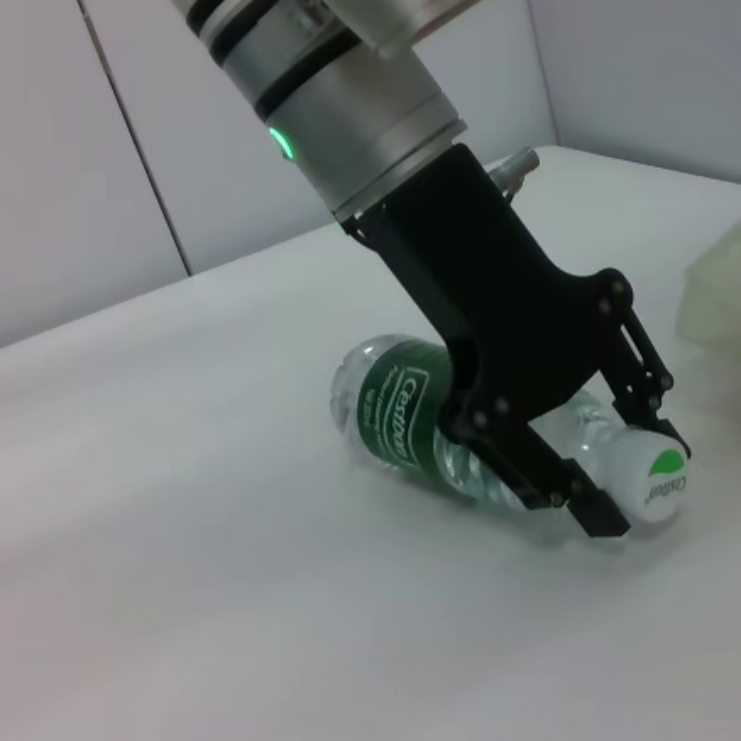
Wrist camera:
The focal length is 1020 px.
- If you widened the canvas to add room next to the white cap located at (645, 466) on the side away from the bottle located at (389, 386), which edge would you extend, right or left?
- right
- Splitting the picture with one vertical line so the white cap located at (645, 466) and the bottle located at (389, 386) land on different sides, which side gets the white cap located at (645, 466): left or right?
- right
